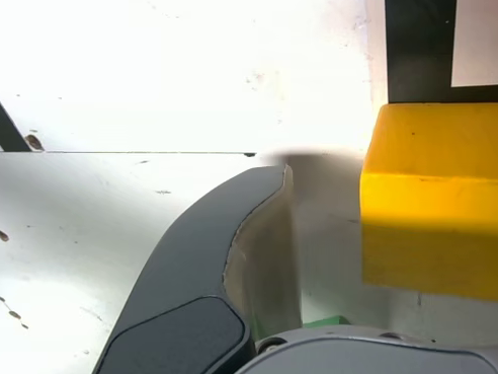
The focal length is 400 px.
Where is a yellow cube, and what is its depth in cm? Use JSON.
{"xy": [453, 177], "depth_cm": 8.7}
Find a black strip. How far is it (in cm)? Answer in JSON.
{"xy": [12, 142], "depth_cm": 19.1}
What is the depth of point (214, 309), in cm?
7.3
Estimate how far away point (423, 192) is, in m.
0.091
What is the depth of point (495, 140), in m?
0.097
